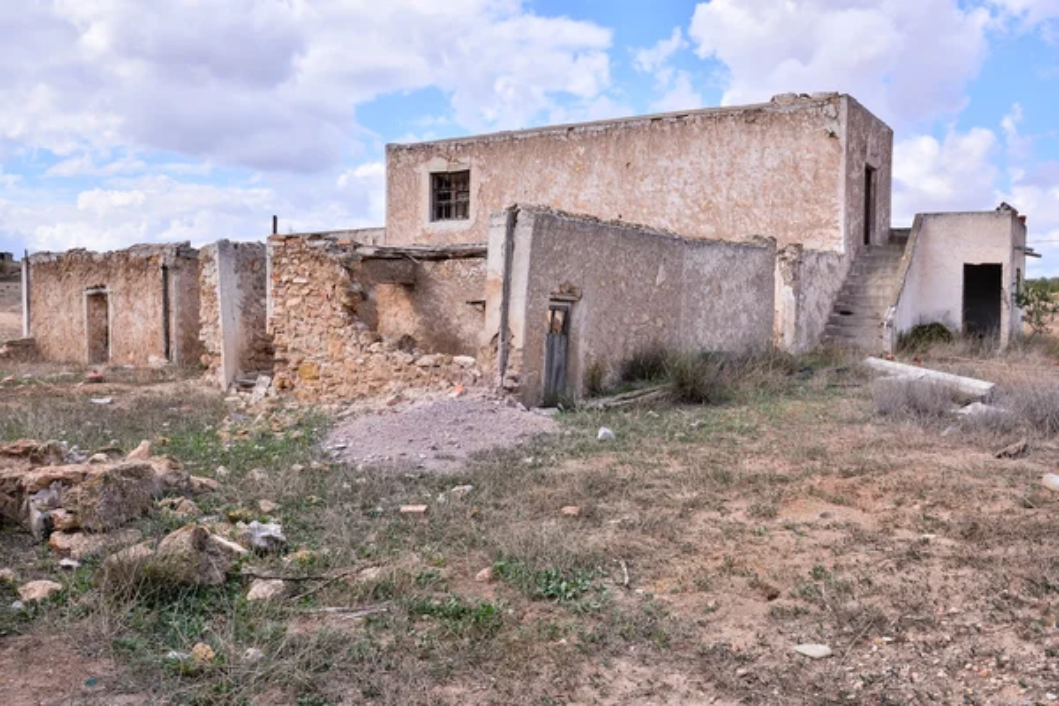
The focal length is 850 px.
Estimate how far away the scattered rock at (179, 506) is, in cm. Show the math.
Endpoints: (158, 507), (198, 506)
Actual size ≈ 25.4 cm
Size in the image = √((198 − 158)² + (507 − 506)²) = 40 px
Depth = focal length × actual size / size in the image = 850 × 25.4 / 40 = 539.8 cm
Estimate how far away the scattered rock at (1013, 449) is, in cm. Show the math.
Endpoints: (994, 456), (1029, 443)
Actual size ≈ 32.1 cm
Size in the image = √((1029 − 994)² + (456 − 443)²) = 37 px
Depth = focal length × actual size / size in the image = 850 × 32.1 / 37 = 737.4 cm
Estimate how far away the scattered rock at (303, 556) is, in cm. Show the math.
Endpoints: (283, 557), (318, 557)
Actual size ≈ 19.3 cm
Size in the image = 318 − 283 = 35 px
Depth = focal length × actual size / size in the image = 850 × 19.3 / 35 = 468.7 cm
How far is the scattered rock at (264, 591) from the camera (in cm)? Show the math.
Endpoints: (248, 589), (286, 589)
Actual size ≈ 18.6 cm
Size in the image = 286 − 248 = 38 px
Depth = focal length × actual size / size in the image = 850 × 18.6 / 38 = 416.1 cm
